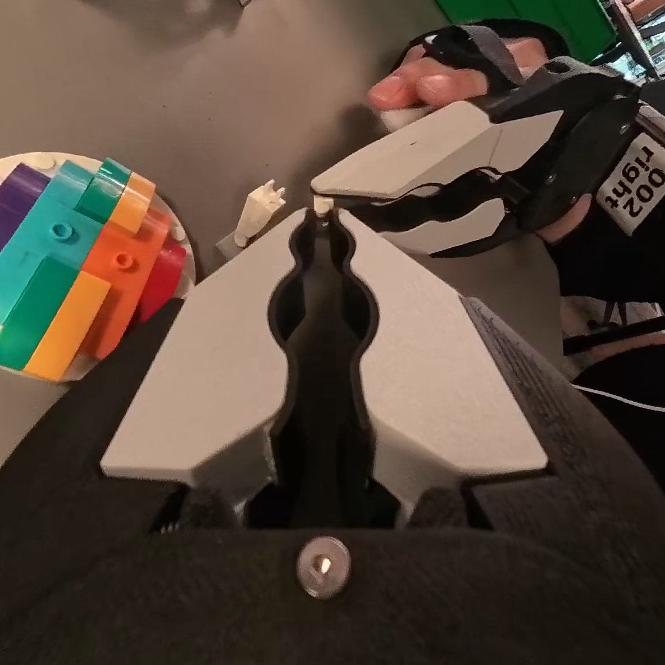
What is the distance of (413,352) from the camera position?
0.085 m

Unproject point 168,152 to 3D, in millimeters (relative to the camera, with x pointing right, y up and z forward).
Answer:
(-57, 63, 148)

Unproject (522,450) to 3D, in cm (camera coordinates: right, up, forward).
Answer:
(2.8, -1.6, 7.1)

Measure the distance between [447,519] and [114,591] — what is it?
3.9 cm

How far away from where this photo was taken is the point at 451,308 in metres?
0.094

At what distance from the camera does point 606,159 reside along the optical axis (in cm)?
20.6

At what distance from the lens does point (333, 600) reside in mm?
55

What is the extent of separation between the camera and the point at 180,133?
15.3 cm

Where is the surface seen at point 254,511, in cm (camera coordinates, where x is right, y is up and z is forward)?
(-2.3, -4.9, 13.9)

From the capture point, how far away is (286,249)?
109 mm

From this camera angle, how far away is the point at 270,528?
0.142 m

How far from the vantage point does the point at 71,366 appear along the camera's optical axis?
0.112 m

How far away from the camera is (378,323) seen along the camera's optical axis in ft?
0.299
